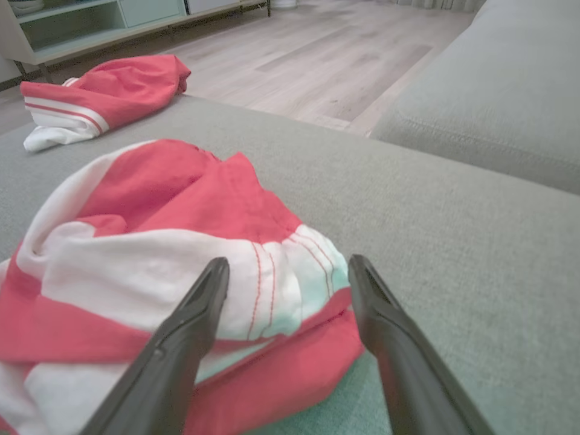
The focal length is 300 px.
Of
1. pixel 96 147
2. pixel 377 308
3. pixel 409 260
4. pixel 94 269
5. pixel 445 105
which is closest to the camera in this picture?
pixel 377 308

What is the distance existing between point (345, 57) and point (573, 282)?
189.2 centimetres

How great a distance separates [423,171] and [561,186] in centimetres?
23.6

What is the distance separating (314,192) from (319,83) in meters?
1.41

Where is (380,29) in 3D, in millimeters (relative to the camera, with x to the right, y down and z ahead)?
(658, -1368, 2271)

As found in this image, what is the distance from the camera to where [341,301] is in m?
0.14

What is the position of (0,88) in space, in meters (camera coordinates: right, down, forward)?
(-1.626, -0.729, 1.624)

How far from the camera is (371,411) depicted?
12.7cm

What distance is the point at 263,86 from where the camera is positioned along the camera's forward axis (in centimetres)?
149.2

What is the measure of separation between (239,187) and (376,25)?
2757 mm

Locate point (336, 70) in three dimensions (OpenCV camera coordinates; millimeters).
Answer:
(245, -768, 1630)

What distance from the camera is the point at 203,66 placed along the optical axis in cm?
175.3

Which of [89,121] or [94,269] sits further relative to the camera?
[89,121]

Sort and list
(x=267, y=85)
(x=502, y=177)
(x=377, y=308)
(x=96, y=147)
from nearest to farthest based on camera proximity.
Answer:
(x=377, y=308) < (x=502, y=177) < (x=96, y=147) < (x=267, y=85)

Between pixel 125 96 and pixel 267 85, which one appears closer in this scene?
pixel 125 96

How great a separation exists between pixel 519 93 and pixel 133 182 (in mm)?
537

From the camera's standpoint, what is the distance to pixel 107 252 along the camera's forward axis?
0.359 ft

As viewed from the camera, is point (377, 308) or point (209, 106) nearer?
point (377, 308)

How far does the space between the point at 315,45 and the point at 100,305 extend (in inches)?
86.94

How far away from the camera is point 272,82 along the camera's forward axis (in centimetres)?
152.5

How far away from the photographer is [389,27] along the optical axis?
7.607 ft

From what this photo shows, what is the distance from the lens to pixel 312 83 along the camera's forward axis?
1.50 m

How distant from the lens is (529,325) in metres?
0.15
